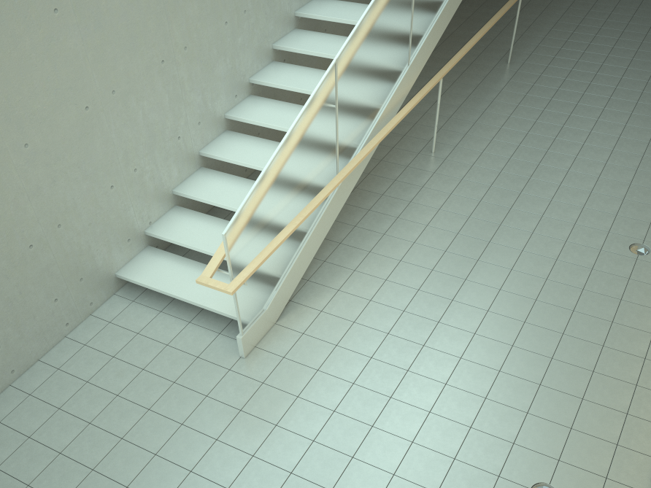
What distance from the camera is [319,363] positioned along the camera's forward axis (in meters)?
5.00

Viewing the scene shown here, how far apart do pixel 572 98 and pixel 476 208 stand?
9.38ft

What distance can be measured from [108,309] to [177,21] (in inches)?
98.6

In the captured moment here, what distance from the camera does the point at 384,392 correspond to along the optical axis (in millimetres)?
4716

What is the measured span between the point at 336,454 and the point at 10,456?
2421 mm

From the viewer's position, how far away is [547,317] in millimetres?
5369

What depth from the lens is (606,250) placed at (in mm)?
6113

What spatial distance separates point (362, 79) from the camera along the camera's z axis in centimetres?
585

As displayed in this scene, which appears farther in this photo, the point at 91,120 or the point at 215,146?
the point at 215,146

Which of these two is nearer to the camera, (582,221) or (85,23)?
(85,23)

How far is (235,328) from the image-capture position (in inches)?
212

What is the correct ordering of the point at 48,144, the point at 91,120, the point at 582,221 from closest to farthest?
the point at 48,144 < the point at 91,120 < the point at 582,221

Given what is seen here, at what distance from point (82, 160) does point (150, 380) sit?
1.81 metres

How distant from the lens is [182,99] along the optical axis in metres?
6.21

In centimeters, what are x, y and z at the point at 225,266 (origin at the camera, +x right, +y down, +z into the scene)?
(-96, 22, 611)

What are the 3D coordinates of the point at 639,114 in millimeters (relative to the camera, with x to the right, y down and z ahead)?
(3772, -1462, 8293)

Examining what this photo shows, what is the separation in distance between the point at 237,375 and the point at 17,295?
180 centimetres

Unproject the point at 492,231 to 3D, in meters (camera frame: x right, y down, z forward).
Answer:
(1.64, -0.10, 6.43)

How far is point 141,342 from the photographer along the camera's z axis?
17.3ft

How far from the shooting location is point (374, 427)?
4.44 metres

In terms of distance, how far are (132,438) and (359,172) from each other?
3252mm

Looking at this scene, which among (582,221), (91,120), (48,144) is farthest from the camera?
(582,221)

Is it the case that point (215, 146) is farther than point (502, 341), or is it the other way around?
point (215, 146)
